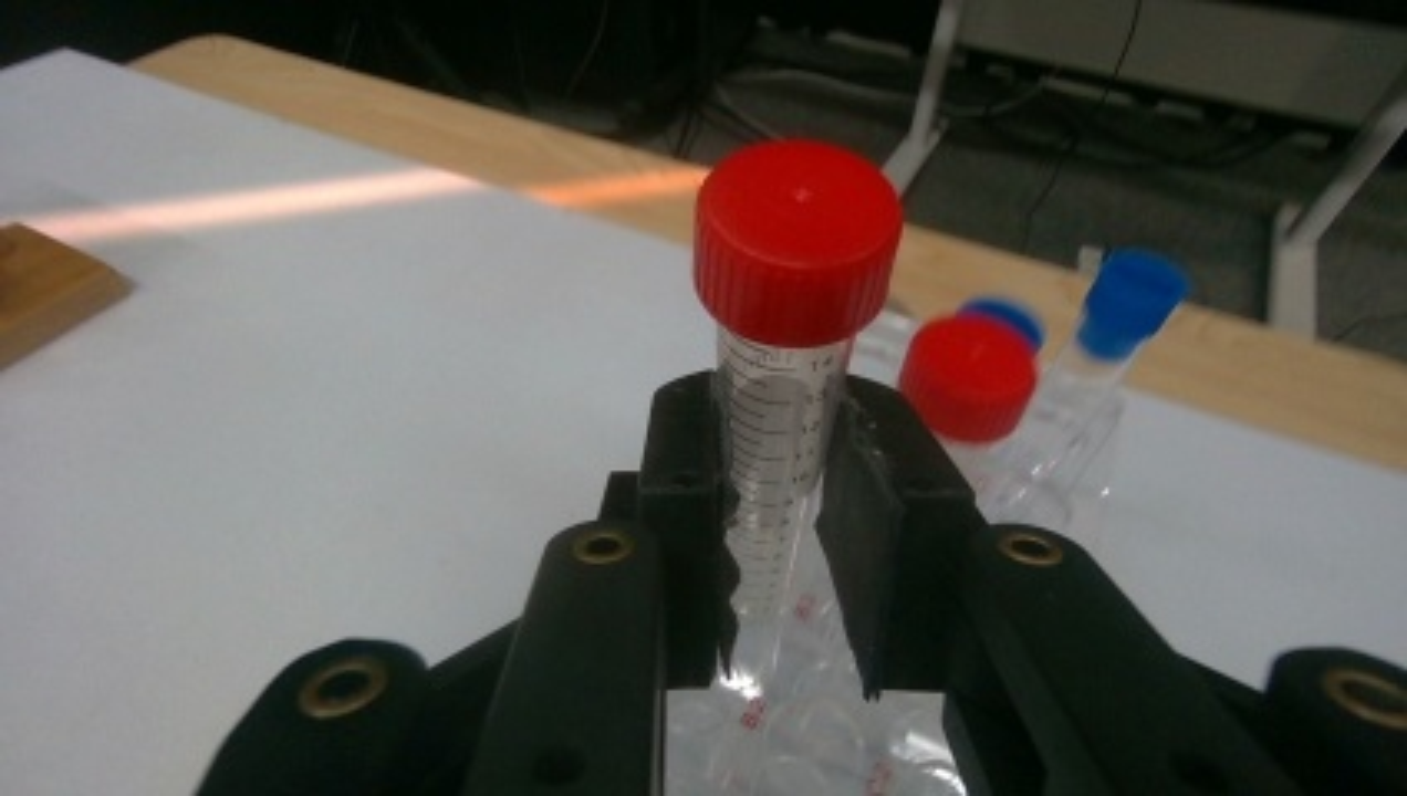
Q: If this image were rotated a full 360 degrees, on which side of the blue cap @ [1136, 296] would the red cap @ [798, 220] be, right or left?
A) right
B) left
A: B
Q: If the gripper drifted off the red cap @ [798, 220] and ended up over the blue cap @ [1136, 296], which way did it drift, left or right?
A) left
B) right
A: B
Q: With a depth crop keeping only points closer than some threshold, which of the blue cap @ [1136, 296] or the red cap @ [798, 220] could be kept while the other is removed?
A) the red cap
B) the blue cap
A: A
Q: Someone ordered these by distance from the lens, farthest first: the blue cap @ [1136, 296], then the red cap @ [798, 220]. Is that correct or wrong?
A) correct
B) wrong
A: A
